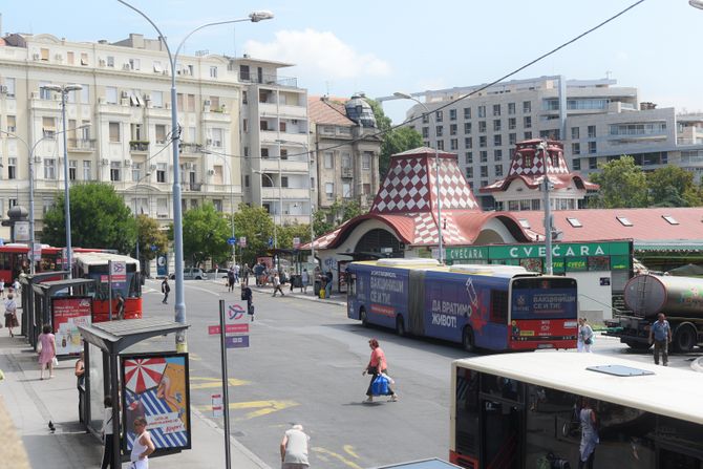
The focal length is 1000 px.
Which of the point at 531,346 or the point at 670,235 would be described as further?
the point at 670,235

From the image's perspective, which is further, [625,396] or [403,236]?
[403,236]

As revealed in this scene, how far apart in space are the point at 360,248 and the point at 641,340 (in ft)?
95.6

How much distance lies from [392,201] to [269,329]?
23.8m

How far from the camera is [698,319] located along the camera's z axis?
109 ft

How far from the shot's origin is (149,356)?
54.4 ft

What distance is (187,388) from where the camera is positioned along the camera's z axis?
1683 centimetres

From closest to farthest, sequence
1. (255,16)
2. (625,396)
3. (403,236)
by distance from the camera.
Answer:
(625,396)
(255,16)
(403,236)

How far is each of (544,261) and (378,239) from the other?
52.5ft

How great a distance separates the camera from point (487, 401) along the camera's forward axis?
1298 cm

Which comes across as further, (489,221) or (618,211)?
(618,211)

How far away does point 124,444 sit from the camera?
16219 millimetres

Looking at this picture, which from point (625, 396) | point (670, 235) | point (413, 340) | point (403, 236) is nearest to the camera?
point (625, 396)

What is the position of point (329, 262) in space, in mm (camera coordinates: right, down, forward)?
(-1328, 1749, 62031)

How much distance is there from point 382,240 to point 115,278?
2572cm

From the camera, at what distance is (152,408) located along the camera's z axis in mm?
16688

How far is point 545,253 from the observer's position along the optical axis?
4462cm

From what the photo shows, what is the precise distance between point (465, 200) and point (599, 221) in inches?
397

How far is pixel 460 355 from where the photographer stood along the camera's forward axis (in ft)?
103

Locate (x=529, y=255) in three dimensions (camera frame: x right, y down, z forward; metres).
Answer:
(7.93, 0.94, 44.78)

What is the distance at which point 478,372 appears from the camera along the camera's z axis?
13164 millimetres

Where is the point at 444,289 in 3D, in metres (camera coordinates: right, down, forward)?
(3.10, 1.82, 33.59)

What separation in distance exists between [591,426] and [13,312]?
100 ft
